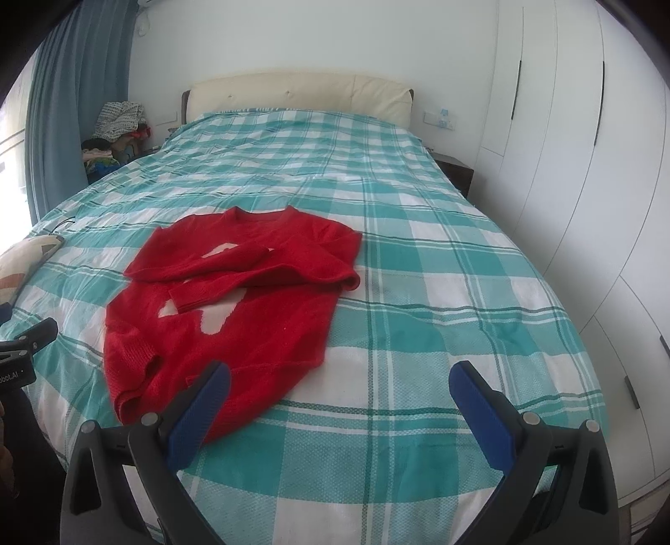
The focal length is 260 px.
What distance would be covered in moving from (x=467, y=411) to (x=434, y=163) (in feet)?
4.474

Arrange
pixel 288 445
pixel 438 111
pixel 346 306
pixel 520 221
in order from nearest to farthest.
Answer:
1. pixel 288 445
2. pixel 346 306
3. pixel 520 221
4. pixel 438 111

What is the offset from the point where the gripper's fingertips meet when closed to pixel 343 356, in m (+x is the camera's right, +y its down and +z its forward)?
(0.005, 0.039, 0.153)

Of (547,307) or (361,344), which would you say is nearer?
(361,344)

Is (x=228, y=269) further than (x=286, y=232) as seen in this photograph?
No

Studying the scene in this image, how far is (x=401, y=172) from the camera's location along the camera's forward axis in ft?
3.020

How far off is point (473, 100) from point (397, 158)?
1.185 meters

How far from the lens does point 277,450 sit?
0.639 ft

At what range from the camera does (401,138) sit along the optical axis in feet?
4.273

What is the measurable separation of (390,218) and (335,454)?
47.8cm

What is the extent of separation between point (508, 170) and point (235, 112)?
6.075 feet

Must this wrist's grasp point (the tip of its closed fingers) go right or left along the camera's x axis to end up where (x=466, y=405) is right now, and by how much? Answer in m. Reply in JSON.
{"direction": "right", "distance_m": 0.052}

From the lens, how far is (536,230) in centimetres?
109.1

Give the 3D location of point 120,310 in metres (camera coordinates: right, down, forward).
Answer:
(-0.331, 0.032, 0.286)

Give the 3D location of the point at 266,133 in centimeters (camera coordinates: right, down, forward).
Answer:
(-41.0, -89.1, 125.2)

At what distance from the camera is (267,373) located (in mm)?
245

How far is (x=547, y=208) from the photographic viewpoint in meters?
0.982

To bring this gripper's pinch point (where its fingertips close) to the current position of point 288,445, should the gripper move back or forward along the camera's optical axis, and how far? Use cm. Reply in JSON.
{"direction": "forward", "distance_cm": 7.1}

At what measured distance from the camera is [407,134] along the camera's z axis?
1330mm

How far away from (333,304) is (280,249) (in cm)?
14.3

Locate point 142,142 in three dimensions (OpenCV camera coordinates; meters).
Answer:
(-1.763, -1.312, 1.524)

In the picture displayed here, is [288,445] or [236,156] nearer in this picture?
[288,445]

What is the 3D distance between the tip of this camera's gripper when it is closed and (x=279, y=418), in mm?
137

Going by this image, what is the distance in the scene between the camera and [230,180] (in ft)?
2.383

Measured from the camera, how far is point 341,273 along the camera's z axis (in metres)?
0.362

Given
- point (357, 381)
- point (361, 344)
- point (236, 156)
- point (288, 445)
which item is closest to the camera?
point (288, 445)

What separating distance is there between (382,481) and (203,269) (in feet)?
1.189
